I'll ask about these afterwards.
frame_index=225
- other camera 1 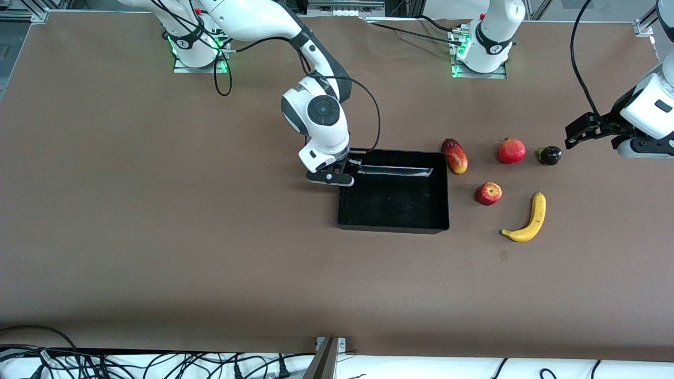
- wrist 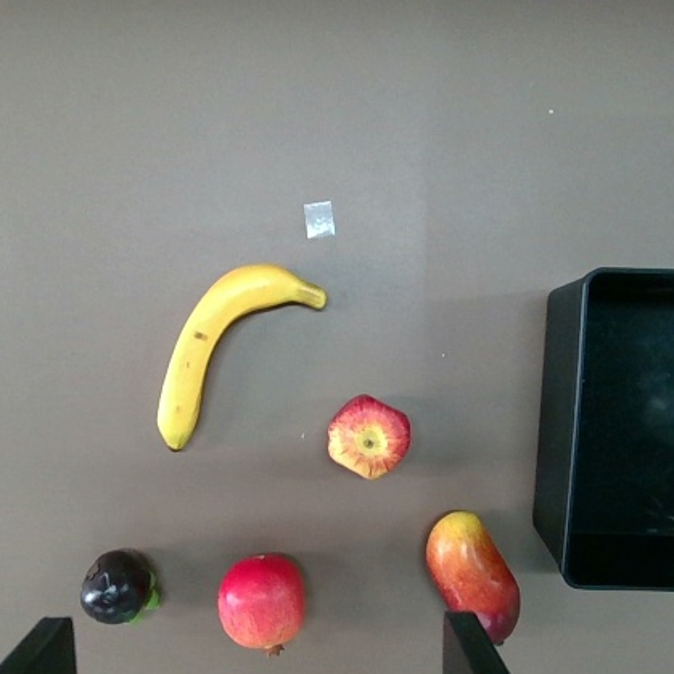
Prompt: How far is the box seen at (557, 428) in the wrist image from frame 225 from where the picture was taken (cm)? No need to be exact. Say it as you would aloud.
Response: fifty centimetres

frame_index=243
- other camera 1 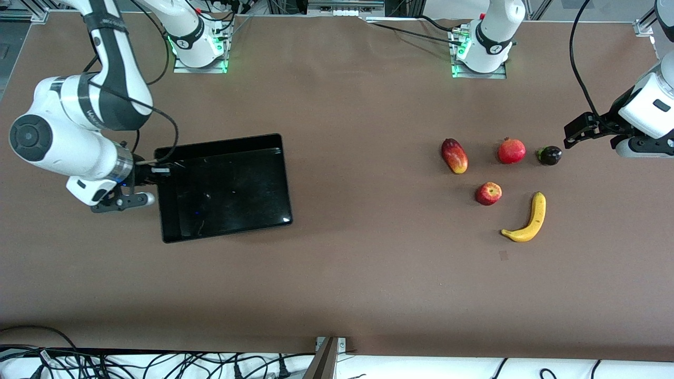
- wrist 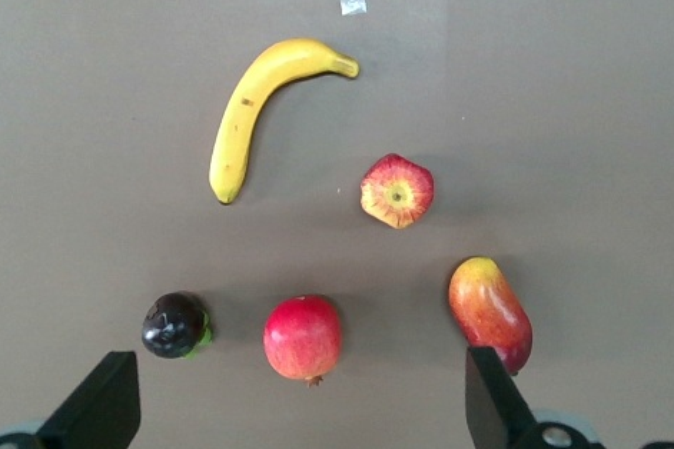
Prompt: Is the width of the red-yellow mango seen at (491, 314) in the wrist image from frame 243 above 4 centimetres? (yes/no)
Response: yes

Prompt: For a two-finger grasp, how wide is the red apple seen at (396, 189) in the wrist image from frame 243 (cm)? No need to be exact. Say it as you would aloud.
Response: six centimetres

